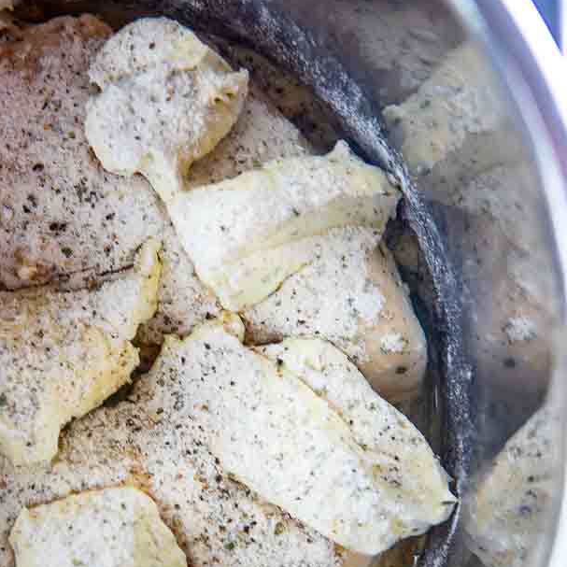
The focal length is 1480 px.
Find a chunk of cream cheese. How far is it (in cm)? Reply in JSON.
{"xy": [304, 438], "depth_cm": 31.5}
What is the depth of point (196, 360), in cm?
32.7
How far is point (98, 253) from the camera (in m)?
0.335
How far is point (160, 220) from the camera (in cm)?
33.3
